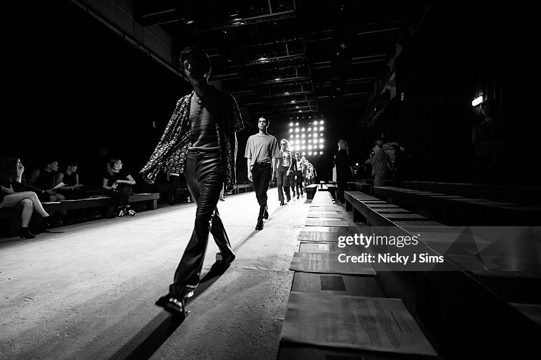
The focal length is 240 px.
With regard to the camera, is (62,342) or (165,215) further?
(165,215)

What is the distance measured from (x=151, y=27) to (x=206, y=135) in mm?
8801

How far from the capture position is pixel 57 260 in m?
2.25

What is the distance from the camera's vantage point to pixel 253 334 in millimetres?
1132

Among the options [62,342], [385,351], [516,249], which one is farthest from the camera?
[516,249]

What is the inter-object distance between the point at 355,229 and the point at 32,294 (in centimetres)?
329

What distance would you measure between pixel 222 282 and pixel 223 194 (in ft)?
2.22

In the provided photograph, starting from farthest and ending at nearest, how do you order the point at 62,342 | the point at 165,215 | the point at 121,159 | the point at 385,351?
the point at 121,159, the point at 165,215, the point at 62,342, the point at 385,351

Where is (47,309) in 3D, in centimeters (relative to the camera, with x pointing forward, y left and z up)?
(138, 131, -76)

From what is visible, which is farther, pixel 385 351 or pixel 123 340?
pixel 123 340

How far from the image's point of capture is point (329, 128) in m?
18.7

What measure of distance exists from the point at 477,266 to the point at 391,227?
0.71 meters

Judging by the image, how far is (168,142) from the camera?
1752 mm

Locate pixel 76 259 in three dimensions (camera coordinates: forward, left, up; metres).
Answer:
(2.30, 1.89, -0.77)

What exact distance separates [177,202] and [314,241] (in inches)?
260

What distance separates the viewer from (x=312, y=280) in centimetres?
151

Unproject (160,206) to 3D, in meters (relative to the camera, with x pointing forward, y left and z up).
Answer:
(7.07, 3.29, -0.81)

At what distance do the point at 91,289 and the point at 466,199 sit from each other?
320 cm

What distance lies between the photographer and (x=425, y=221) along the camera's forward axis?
1.79 metres

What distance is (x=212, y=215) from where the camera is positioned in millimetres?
1561

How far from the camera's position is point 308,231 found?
289 cm

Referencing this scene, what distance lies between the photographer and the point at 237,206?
687 cm

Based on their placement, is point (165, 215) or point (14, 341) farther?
point (165, 215)
